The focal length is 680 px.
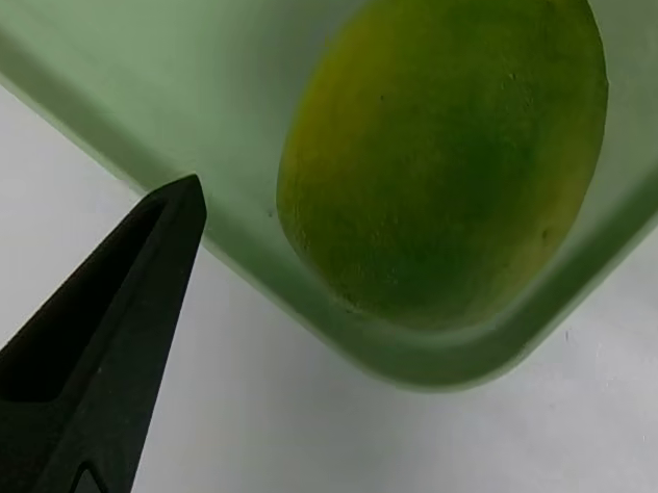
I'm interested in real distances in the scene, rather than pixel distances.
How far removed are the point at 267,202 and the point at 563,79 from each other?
0.098 metres

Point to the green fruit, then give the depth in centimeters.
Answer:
[449, 138], 11.6 centimeters

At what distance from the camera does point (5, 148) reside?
0.205 m

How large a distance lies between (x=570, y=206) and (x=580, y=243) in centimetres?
5.5

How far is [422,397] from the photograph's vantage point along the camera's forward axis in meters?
0.203

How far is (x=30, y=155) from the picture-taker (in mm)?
205

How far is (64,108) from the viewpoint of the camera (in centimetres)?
19.2

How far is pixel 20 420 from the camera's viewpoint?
0.261 feet

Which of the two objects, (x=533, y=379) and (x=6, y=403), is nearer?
(x=6, y=403)

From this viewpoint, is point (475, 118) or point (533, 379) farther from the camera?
point (533, 379)

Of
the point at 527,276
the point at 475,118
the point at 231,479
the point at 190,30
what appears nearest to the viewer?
the point at 475,118

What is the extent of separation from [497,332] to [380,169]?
88mm

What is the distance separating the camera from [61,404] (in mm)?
81

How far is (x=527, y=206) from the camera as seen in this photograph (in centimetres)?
12.2

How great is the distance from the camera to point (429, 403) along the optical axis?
20.3 cm

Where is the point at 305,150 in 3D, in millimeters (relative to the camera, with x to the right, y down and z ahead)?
(-4, -19, 133)

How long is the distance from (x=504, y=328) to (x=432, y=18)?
3.98 inches

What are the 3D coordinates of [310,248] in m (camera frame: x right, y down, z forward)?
(-0.003, 0.000, 0.137)
